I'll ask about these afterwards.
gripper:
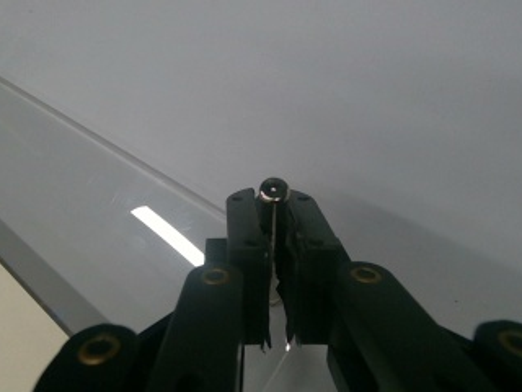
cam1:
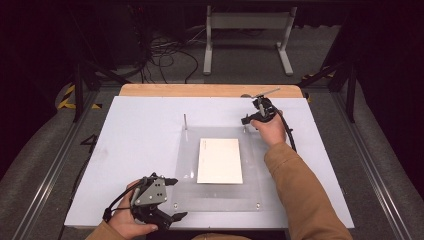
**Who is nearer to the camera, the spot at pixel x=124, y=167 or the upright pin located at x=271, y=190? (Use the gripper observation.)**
the upright pin located at x=271, y=190

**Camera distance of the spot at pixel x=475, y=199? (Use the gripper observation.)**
approx. 0.124m

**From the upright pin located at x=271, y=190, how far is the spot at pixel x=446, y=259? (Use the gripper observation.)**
approx. 0.066m

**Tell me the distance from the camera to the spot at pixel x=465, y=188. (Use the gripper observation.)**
approx. 0.125m

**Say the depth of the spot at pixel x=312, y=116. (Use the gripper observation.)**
approx. 0.147m

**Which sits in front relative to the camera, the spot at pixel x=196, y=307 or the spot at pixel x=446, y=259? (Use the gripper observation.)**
the spot at pixel x=196, y=307

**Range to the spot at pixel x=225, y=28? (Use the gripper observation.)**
approx. 0.173m

